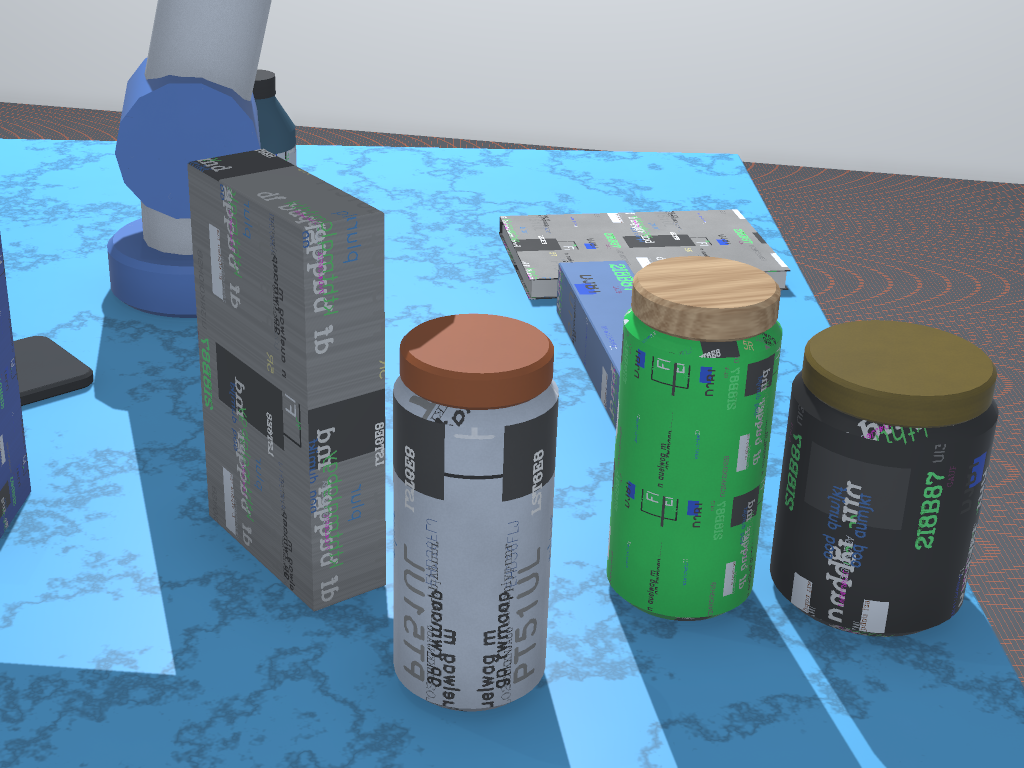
Question: Determine whether the jar at column 473, row 509 is positioned at a distance of less than 200 mm from the camera.
Answer: No.

Question: I'd like the distance from the camera to the book at column 629, row 242. Use mm. Reply in plain English.
Answer: 1085 mm from the camera.

Question: Estimate how far from the lens the box at column 292, row 370 is. Use mm. Reply in plain English.
Answer: I'd estimate 651 mm.

Question: Depth of the point at column 837, row 533 from the viewer? Use mm. Reply in plain English.
Answer: Somewhere near 669 mm.

Question: Camera distance of the point at column 699, row 185? Use mm. Reply in plain English.
Answer: The point at column 699, row 185 sits about 1249 mm away.

Question: what's the gap in depth from the point at column 676, row 542 to the point at column 137, row 117
Use mm. Reply in plain English.
Answer: 253 mm.

Question: What's the depth to the point at column 913, row 350? Use mm. Reply in plain English.
Answer: Looks like 678 mm.

